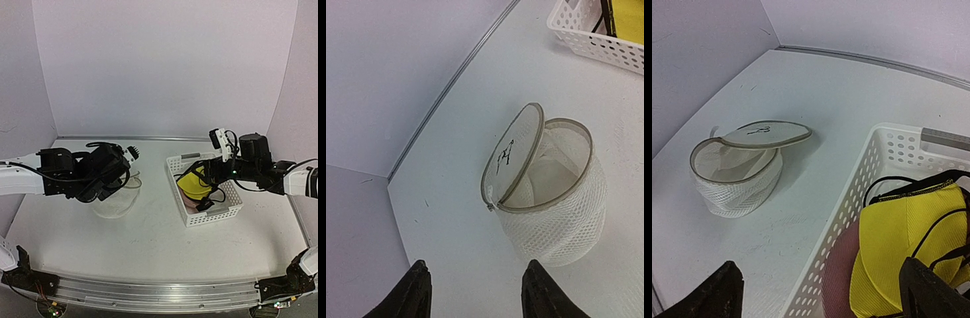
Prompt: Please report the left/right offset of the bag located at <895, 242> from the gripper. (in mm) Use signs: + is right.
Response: 79

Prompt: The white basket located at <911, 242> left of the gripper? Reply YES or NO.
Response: NO

